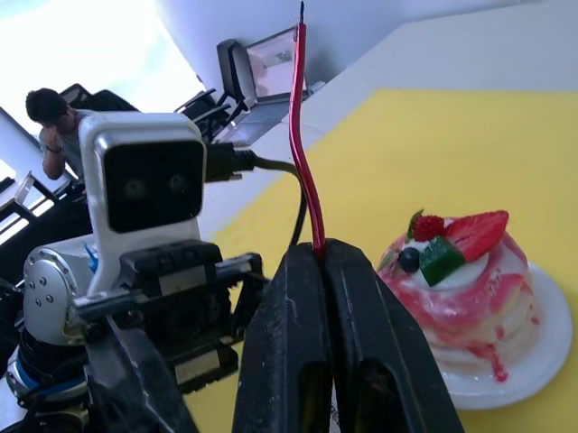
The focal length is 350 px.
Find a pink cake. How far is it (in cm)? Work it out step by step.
Pixel: (461, 280)
Opposite edges: (424, 216), (519, 357)
Span in pixels = √((519 - 424)² + (357 - 216)²) = 170 px
Actual span ≈ 9.6 cm
Distance from the camera = focal length × actual span / span in pixels = 350 × 9.6 / 170 = 19.8 cm
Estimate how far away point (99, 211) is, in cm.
14.6
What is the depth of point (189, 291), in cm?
14.6
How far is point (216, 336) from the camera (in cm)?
15.7
